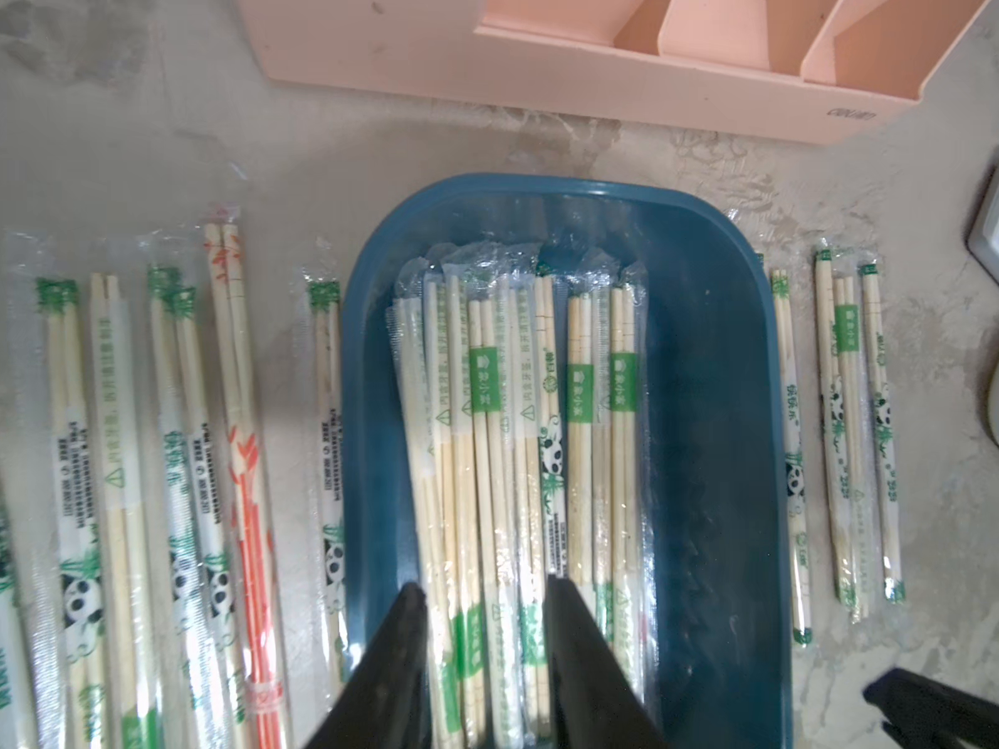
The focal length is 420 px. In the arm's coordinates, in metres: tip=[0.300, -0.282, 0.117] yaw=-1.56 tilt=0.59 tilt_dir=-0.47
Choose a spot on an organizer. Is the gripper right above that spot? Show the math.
Organizer: pixel (882, 48)
Spot straight below the gripper: (434, 508)
Offset right in the picture ≈ 0.243 m
Offset up in the picture ≈ 0.221 m
Picture right, in the arm's axes = (cos(yaw), sin(yaw)) = (cos(-1.56), sin(-1.56)) = (0.011, -1.000)
Picture up, in the arm's axes = (-sin(yaw), cos(yaw)) = (1.000, 0.011)
Move = offset right · picture right + offset up · picture up = 0.243 · (0.011, -1.000) + 0.221 · (1.000, 0.011) = (0.224, -0.241) m
Target = tip + move = (0.300, -0.282) + (0.224, -0.241) = (0.524, -0.523) m
Length of the move = √(0.224² + (-0.241)²) = 0.329 m
Lined up (within 0.02 m)? 0.329 ≥ 0.02, so no
